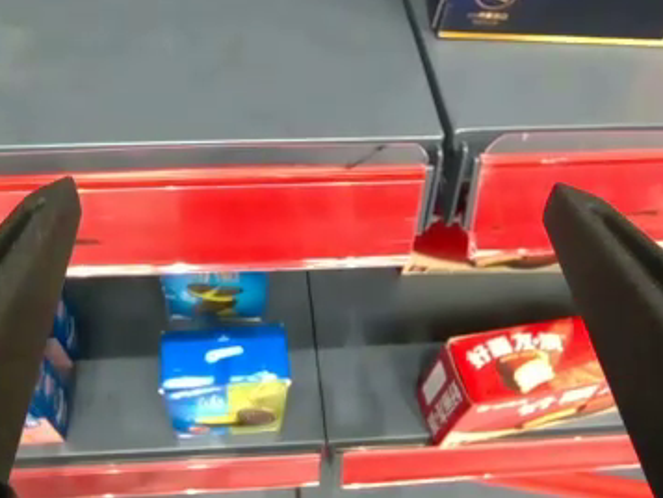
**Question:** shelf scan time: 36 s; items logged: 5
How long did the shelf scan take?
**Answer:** The shelf scan took 36 seconds.

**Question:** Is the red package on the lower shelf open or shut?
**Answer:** It looks shut.

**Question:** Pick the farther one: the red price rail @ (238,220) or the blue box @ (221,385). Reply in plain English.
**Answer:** The blue box is the farther one.

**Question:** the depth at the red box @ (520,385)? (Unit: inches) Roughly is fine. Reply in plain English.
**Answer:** Estimated at 19 inches.

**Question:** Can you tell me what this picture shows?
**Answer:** It shows grey store shelves with red strips along their edges and a few packaged snacks, seen between two dark gripper fingers.

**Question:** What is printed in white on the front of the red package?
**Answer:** Chinese characters

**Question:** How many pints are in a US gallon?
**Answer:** 8 pints

